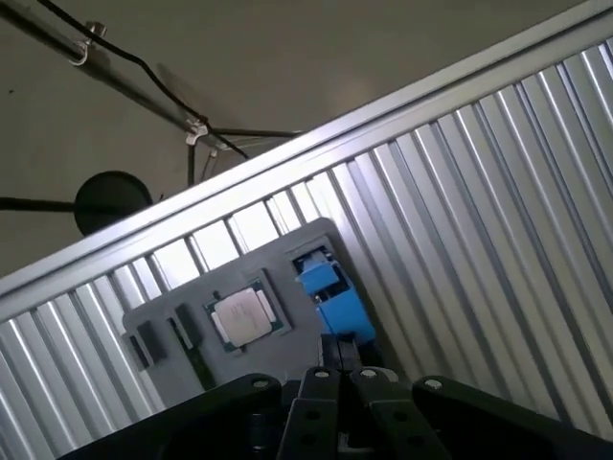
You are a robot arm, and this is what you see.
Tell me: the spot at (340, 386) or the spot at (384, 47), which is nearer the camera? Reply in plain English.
It's the spot at (340, 386).
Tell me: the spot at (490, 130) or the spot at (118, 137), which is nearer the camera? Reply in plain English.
It's the spot at (490, 130).
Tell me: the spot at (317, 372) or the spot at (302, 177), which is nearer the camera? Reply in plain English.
It's the spot at (317, 372).
